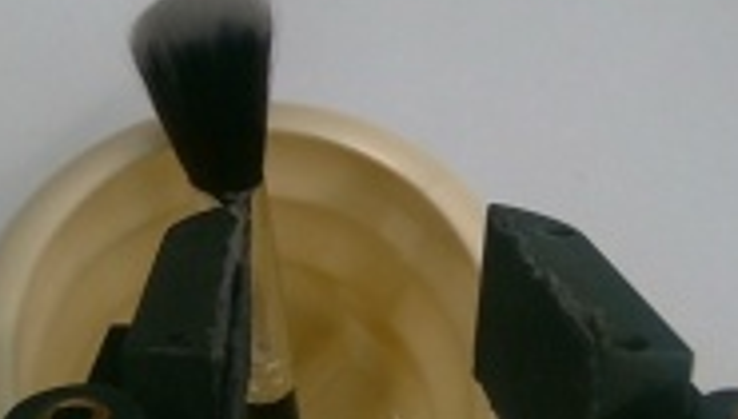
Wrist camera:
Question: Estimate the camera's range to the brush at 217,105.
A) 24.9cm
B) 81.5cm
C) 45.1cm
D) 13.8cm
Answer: D) 13.8cm

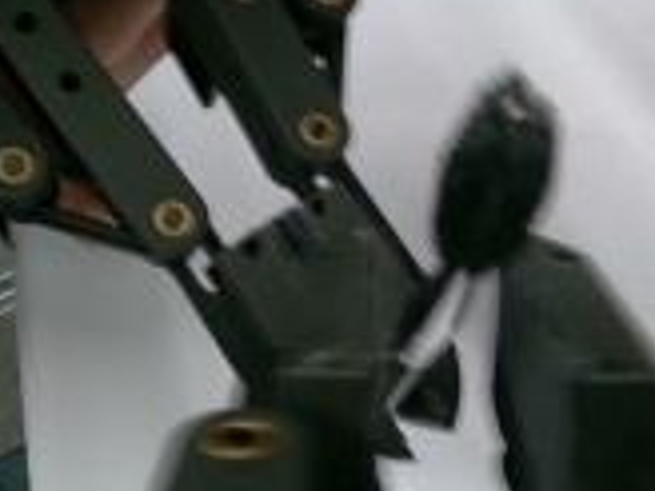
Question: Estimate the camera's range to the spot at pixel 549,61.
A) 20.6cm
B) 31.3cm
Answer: B) 31.3cm

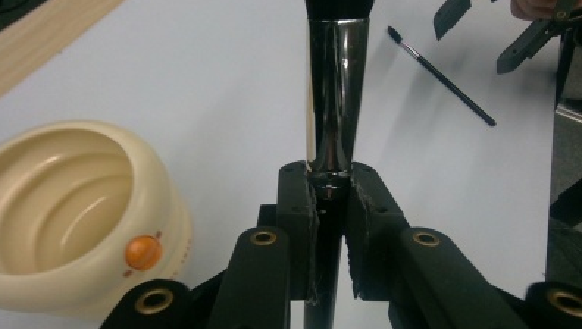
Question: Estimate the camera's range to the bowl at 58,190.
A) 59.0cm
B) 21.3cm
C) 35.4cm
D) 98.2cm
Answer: B) 21.3cm

